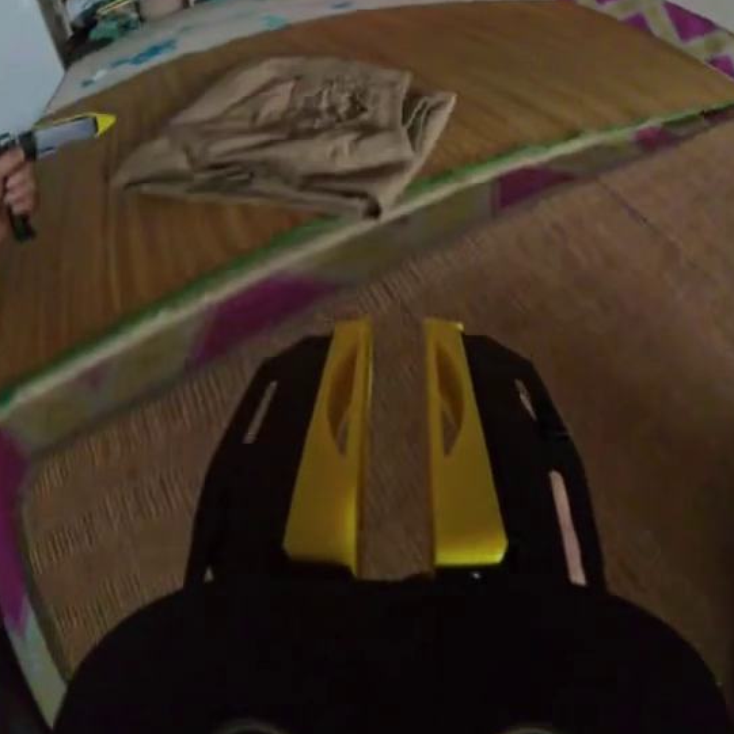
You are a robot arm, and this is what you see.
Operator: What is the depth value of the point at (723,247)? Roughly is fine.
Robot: roughly 13 in
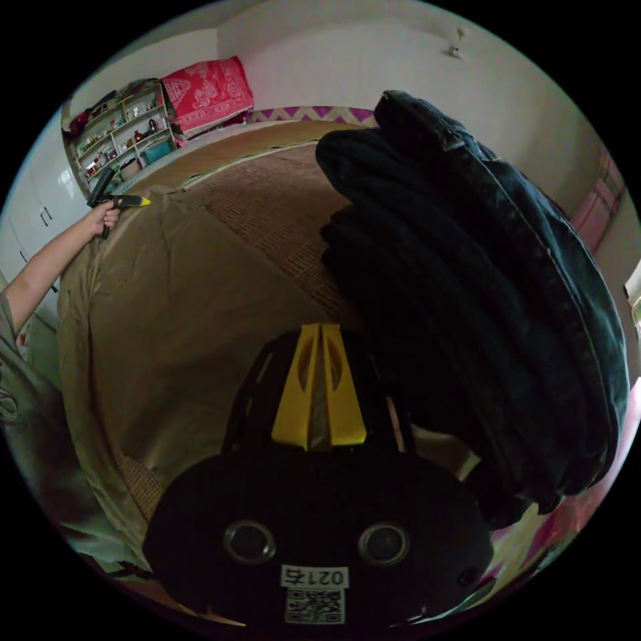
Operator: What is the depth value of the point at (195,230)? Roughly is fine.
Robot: roughly 11 in
